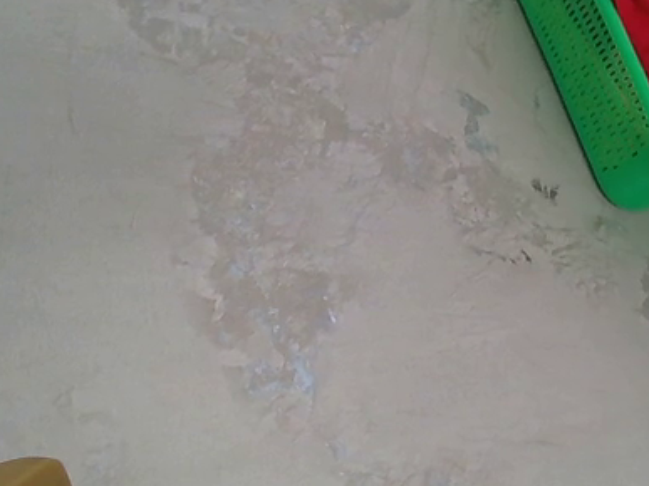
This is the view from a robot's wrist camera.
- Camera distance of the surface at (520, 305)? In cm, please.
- ~47.4 centimeters
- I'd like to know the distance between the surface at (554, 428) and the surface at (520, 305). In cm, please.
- ~9.0 centimeters
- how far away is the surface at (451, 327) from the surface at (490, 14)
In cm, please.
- ~31.8 centimeters
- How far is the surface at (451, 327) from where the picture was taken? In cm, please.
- ~43.7 centimeters
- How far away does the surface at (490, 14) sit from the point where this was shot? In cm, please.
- ~59.2 centimeters
